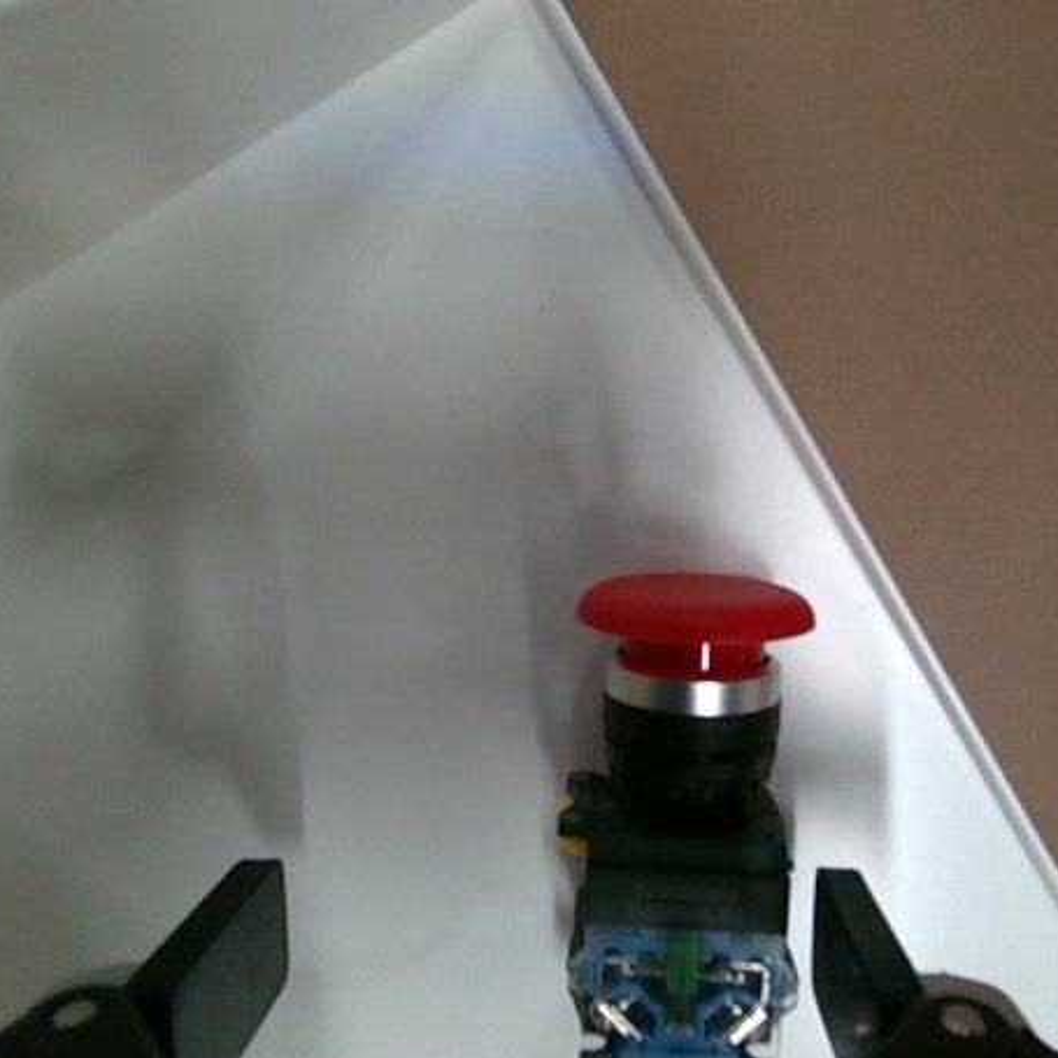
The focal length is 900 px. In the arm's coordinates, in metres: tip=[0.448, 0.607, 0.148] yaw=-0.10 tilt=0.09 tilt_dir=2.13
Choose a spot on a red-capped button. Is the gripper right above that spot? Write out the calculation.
Red-capped button: pixel (687, 626)
Going straight down, the gripper lands at: (559, 882)
Error right in the image: about 0.023 m
Error up in the image: about 0.051 m
Image right, in the arm's axes = (cos(yaw), sin(yaw)) = (cos(-0.10), sin(-0.10)) = (0.995, -0.100)
Image up, in the arm's axes = (-sin(yaw), cos(yaw)) = (0.100, 0.995)
Move = error right * image right + error up * image up = 0.023 * (0.995, -0.100) + 0.051 * (0.100, 0.995) = (0.028, 0.048) m
New position = tip + move = (0.448, 0.607) + (0.028, 0.048) = (0.476, 0.655) m
Length of the move = sqrt(0.028^2 + 0.048^2) = 0.056 m
Lined up (within 0.02 m)? 0.056 >= 0.02, so no
